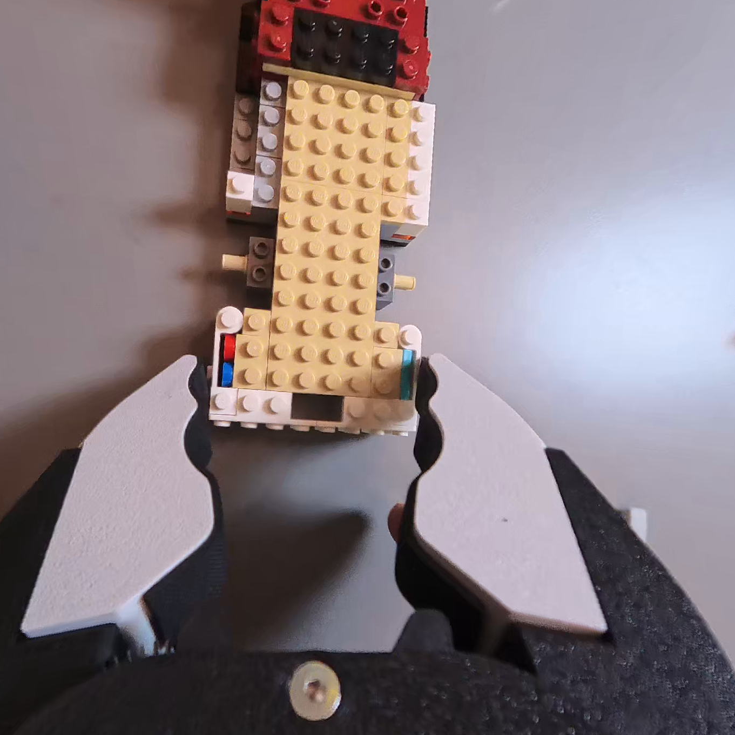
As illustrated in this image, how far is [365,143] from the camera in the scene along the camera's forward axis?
14.1cm

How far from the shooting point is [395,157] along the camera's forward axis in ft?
0.464

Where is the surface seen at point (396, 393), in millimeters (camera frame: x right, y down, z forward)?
(8, 8, 139)

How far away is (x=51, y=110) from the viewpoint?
131 mm

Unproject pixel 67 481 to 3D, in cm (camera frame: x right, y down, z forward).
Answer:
(-5.7, 2.1, 7.4)

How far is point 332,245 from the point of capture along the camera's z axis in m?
0.136

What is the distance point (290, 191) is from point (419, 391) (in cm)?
7.1

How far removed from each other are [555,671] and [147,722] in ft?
0.161

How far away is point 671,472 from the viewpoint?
192mm

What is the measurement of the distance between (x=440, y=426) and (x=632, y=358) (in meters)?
0.128

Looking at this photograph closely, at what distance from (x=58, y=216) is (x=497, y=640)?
161mm

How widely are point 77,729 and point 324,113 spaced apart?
150 mm

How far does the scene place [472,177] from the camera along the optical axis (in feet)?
0.570

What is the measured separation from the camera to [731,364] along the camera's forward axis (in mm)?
204

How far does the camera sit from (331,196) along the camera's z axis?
137mm

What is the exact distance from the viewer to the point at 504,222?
0.176 meters

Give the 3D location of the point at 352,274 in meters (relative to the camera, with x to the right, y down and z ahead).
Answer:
(-0.006, -0.029, 0.137)
